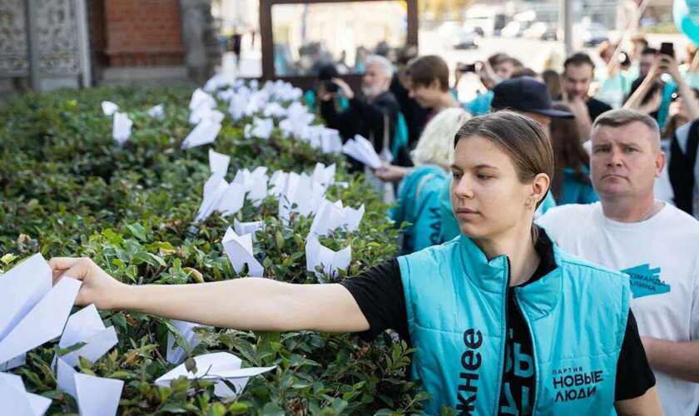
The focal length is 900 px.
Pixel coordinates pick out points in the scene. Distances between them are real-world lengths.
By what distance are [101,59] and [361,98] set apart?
30.5 ft

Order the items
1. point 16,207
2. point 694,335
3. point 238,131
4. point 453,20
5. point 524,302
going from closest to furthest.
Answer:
point 524,302 < point 694,335 < point 16,207 < point 238,131 < point 453,20

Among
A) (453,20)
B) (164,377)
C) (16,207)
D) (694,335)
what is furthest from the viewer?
(453,20)

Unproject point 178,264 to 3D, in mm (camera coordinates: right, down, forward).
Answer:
(-475, 156, 2514)

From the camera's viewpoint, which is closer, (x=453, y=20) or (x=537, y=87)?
(x=537, y=87)

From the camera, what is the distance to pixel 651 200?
3.56m

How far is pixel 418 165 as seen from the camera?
5051 millimetres

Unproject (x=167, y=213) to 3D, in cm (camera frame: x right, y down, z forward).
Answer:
(-75, 2, 371)

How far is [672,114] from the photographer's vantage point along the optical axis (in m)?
6.43

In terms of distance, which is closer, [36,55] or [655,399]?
[655,399]

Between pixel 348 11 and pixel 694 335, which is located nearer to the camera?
pixel 694 335

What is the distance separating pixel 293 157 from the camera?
18.7ft

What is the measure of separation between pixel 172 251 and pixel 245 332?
1.85 feet

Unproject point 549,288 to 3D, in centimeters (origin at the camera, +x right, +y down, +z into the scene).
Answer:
(52, 21, 236)

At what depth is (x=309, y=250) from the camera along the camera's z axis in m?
2.76

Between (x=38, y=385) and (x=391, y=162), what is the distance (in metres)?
6.17

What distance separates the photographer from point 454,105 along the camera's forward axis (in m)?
6.60

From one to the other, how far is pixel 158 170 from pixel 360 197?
1415mm

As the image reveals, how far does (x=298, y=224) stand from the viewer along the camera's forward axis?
10.8 feet

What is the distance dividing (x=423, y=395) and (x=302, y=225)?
1.16 meters

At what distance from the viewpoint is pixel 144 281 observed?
258 centimetres

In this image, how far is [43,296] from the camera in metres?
1.88

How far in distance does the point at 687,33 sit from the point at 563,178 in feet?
5.98
